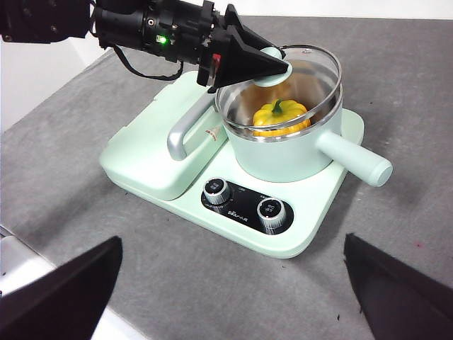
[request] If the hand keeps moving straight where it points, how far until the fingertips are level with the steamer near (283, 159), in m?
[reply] It's 0.262 metres.
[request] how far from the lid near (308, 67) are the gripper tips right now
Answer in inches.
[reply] Close to 14.0 inches.
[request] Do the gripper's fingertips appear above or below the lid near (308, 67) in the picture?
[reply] In the picture, the gripper's fingertips are below the lid near (308, 67).
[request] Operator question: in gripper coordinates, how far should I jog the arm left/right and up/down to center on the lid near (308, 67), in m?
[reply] The in-plane displacement from the gripper axis to the lid near (308, 67) amounts to 0.100 metres to the right and 0.044 metres up.
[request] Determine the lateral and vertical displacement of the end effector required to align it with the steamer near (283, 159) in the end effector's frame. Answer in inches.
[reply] It's 2.4 inches to the right and 2.3 inches down.
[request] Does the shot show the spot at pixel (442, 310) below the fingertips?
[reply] Yes.
